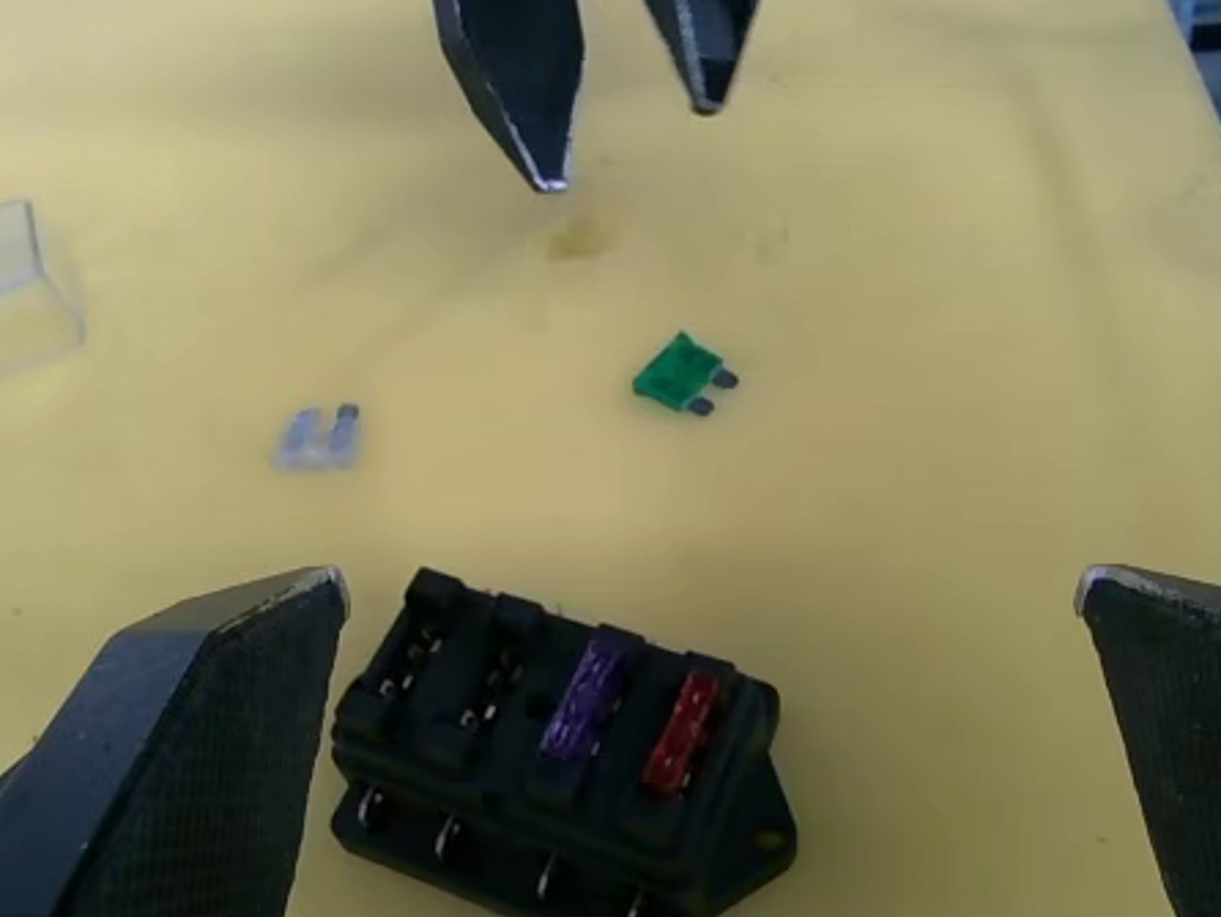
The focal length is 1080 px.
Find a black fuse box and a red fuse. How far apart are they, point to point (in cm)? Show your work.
Black fuse box: pixel (568, 773), depth ≈ 15.3 cm
Red fuse: pixel (688, 726), depth ≈ 15.3 cm
Offset across the image ≈ 1.8 cm
Depth offset = 15.3 − 15.3 = 0.0 cm
Total distance = √(offset across the image² + depth offset²) = √(1.8² + 0.0²) = 1.8 cm
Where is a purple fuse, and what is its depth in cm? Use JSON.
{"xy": [592, 691], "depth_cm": 15.9}
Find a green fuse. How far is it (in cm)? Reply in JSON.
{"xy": [677, 381], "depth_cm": 23.5}
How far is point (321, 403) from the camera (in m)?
0.243
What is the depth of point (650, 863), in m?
0.151
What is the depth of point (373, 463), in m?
0.232
